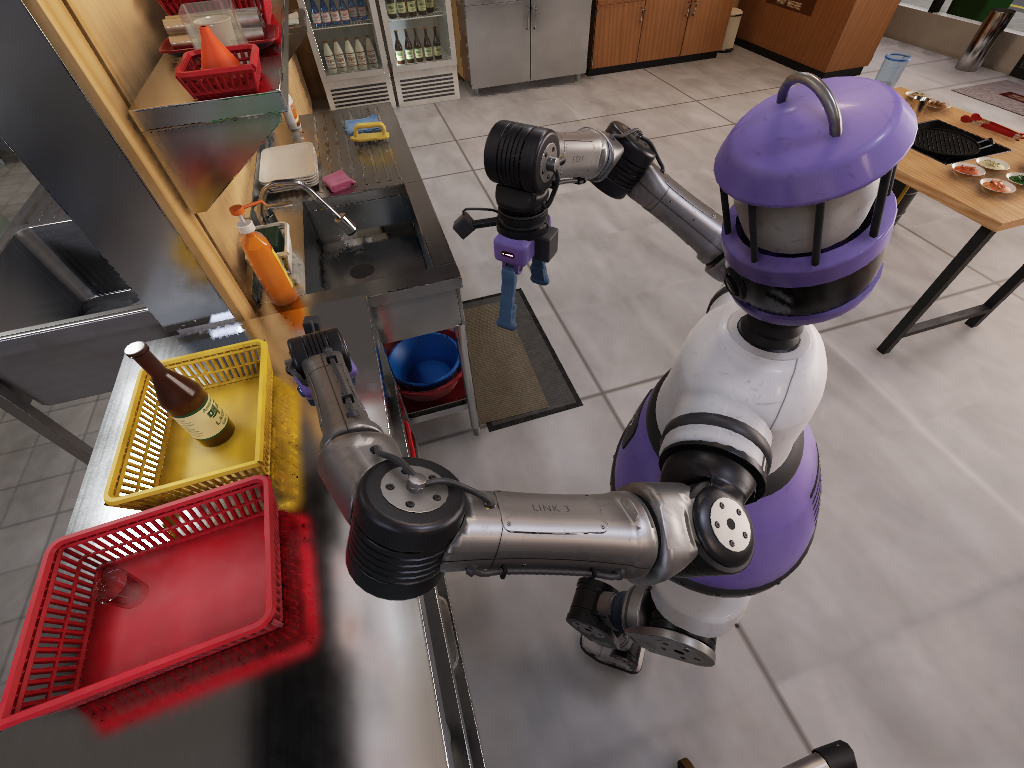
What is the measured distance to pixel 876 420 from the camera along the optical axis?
195.6 centimetres

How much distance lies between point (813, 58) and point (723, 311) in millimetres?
5811

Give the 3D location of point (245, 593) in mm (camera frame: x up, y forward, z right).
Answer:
(-338, 725, -430)

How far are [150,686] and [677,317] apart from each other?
2395mm

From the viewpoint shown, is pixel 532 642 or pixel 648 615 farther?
pixel 532 642

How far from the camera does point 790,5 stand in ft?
15.33

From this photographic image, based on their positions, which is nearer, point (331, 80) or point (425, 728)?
point (425, 728)

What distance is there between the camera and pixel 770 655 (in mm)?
1411

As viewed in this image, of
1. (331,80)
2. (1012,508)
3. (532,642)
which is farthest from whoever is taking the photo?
(331,80)

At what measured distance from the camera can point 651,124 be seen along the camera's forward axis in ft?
13.24

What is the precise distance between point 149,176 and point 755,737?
2037mm

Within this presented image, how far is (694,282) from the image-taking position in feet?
8.52

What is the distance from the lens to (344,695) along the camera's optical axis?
63.7 cm

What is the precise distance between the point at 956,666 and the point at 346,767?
5.924 feet

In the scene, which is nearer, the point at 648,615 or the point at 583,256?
the point at 648,615

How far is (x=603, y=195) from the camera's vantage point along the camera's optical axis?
3.26 m

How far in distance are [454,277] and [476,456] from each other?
856 millimetres

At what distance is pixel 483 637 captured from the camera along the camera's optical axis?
146.8 cm

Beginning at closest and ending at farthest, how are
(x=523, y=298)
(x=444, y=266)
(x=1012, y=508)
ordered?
(x=444, y=266) < (x=1012, y=508) < (x=523, y=298)

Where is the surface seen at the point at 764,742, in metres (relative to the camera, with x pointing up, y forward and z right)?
(-1.020, 1.277, 0.719)

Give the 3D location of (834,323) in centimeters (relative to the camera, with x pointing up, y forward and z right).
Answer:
(31.6, 234.7, 168.6)

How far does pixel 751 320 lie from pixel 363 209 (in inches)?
61.05

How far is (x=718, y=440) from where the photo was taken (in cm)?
52.4
